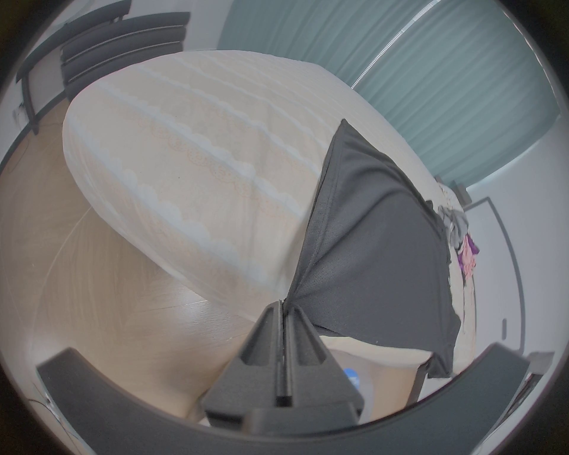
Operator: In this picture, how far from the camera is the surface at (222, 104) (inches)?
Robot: Close to 6.6 inches.
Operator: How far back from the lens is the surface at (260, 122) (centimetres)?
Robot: Looks like 18.4 centimetres.
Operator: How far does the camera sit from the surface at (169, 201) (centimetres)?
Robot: About 10.7 centimetres from the camera.
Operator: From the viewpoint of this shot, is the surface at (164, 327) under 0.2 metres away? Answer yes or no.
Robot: no
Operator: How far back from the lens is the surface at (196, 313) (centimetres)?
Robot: Maybe 40.2 centimetres.
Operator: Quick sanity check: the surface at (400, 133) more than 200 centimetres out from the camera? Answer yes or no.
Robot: no
